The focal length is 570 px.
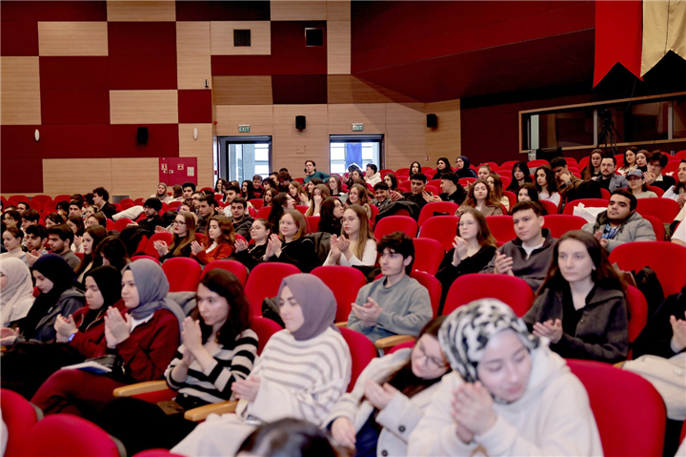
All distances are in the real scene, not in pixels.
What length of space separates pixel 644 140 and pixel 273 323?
8.89 m

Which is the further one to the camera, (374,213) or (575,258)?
(374,213)

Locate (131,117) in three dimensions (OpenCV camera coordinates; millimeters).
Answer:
(-4238, -2209, 11359)

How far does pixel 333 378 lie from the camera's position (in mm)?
1918

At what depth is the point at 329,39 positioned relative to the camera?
448 inches

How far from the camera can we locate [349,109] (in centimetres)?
1195

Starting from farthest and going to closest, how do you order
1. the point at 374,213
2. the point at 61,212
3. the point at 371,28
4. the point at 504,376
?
the point at 371,28 > the point at 61,212 > the point at 374,213 > the point at 504,376

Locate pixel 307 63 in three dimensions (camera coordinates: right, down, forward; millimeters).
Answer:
(-720, -3320, 11445)

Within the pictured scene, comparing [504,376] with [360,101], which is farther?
[360,101]

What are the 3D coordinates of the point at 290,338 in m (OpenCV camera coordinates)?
(-0.19, 0.40, 2.05)

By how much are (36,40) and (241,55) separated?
13.0 ft

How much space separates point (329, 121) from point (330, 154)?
2.23ft

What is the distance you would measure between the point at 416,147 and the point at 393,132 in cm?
59

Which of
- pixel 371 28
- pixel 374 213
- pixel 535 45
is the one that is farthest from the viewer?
pixel 371 28

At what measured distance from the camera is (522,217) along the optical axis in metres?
3.10

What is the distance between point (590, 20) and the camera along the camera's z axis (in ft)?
26.2

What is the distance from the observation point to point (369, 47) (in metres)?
11.0

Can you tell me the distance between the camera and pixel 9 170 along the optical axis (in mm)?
11312

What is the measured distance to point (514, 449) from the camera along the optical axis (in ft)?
3.78

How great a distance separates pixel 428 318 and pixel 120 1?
1088 cm

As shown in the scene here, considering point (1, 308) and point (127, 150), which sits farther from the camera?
point (127, 150)

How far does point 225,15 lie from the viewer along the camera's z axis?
37.0ft

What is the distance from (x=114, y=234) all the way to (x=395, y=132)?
7.76 metres
